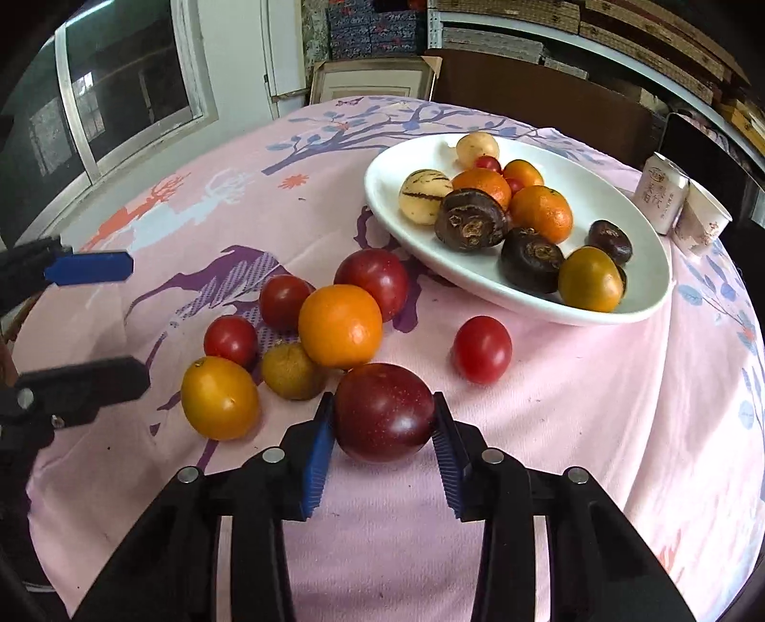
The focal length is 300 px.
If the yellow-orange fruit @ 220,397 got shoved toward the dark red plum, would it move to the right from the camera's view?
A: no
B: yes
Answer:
B
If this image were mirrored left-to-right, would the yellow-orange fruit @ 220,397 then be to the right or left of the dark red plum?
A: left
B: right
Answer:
B
